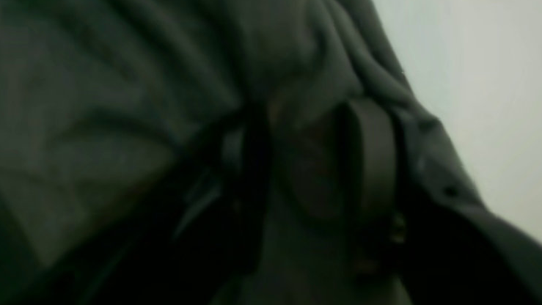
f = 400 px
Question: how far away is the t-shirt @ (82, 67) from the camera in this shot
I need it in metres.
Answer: 0.12 metres

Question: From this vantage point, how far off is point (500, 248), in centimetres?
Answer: 6 centimetres

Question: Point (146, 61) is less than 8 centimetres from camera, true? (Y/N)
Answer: N

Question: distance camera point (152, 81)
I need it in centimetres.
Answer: 12 centimetres

